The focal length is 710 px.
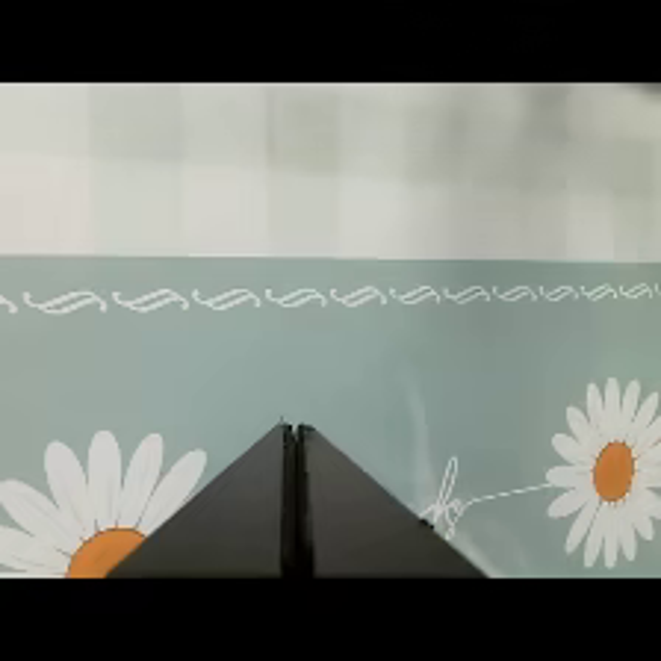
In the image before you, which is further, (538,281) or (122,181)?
(538,281)

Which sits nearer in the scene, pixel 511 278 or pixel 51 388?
pixel 51 388

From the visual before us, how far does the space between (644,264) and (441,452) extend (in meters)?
0.191

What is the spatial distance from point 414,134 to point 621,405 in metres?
0.219

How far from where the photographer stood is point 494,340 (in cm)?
38.9

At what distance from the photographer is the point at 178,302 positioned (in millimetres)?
301

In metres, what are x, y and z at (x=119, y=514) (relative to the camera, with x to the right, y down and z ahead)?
(-0.078, 0.071, 0.292)

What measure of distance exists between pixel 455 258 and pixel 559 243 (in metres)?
0.077

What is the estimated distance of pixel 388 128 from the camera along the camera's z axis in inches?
13.65

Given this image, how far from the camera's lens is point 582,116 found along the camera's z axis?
1.347 ft

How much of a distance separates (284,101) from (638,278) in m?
0.259

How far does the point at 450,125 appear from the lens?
365 mm

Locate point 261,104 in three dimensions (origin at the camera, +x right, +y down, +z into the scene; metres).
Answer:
(-0.021, -0.105, 0.314)

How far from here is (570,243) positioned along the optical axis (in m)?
0.413

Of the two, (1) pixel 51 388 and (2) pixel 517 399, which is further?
(2) pixel 517 399

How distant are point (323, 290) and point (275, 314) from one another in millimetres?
27

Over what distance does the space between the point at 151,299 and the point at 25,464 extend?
0.268 ft

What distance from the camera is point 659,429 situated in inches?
18.09

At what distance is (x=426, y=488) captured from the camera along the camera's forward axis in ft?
1.215

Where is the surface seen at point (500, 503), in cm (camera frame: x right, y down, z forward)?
(10.7, 9.0, 39.5)

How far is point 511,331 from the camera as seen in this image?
395mm
